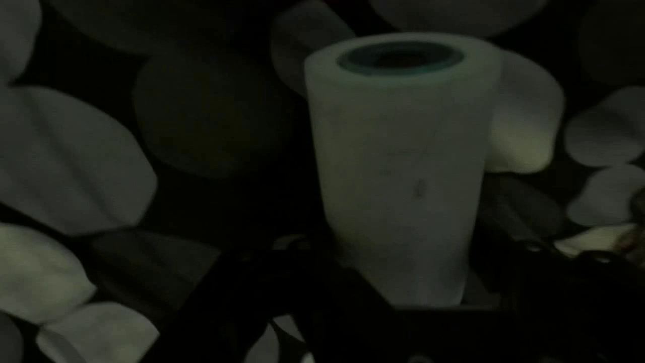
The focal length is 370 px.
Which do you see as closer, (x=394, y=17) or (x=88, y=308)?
(x=394, y=17)

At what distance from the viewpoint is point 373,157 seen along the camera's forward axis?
0.366 feet

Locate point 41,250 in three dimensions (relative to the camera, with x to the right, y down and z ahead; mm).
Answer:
(-189, 45, 247)

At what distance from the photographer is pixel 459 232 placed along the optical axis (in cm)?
13.4

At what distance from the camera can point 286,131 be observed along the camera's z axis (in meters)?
0.19

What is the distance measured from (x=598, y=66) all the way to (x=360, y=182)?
5.38 inches

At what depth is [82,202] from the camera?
0.22 meters

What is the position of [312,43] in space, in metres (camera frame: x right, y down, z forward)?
(-0.005, -0.064, 0.169)

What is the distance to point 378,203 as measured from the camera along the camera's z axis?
4.72 inches

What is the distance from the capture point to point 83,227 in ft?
0.77

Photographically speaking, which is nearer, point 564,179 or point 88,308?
point 564,179

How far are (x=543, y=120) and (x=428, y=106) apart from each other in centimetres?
11.8

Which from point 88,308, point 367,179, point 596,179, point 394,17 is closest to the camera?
point 367,179

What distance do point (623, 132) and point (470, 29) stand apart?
0.10 m

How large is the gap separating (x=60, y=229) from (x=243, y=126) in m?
0.15

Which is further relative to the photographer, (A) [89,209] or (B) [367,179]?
(A) [89,209]

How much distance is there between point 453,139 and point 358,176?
0.100 feet

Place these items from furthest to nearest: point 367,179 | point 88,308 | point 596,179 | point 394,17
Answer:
1. point 88,308
2. point 596,179
3. point 394,17
4. point 367,179

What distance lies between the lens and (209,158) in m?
0.20

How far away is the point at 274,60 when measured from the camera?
6.84 inches

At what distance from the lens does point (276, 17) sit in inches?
6.45

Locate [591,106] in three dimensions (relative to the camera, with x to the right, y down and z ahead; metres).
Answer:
(0.130, -0.037, 0.181)

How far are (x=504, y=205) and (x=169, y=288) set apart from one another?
8.96 inches
